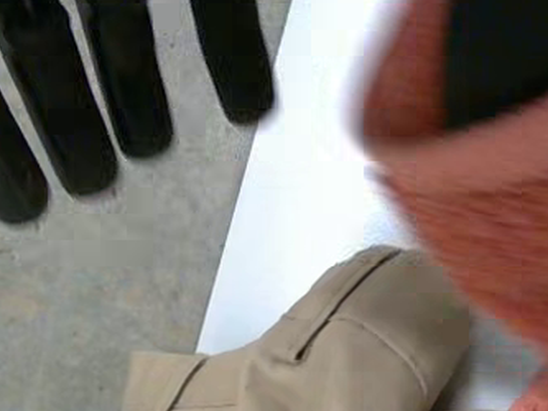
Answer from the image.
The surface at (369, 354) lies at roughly 0.188 m from the camera.
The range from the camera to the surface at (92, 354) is 0.504 m.
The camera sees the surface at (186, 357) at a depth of 0.381 m.
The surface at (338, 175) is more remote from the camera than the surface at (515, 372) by 0.163 m.
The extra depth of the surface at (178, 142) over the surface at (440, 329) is 0.340 m.
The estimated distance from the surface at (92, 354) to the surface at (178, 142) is 0.187 m.
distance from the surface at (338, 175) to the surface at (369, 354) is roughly 0.173 m
